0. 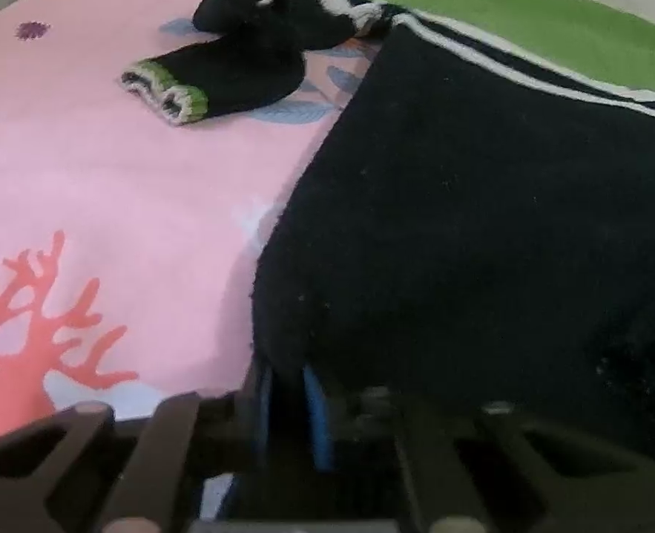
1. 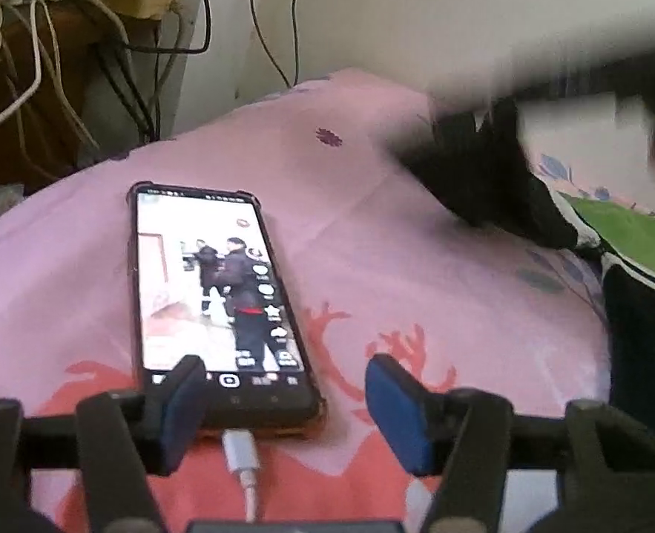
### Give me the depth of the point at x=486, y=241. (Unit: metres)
0.402m

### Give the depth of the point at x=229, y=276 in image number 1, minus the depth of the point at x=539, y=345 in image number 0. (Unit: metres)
0.090m

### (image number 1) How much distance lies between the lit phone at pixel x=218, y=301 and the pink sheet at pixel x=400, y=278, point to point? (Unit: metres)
0.118m

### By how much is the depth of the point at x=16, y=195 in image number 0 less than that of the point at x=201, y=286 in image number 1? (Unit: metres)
0.042m

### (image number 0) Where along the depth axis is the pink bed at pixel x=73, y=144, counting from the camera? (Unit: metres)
0.247m

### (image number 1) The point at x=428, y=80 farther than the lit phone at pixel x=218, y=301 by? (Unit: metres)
0.467m

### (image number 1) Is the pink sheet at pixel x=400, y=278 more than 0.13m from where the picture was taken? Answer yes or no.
Yes

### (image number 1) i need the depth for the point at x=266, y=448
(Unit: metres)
0.211m

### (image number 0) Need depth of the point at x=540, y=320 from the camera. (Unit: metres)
0.189m

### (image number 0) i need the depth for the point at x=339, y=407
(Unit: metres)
0.107m

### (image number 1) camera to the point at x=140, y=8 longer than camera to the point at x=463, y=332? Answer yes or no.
Yes

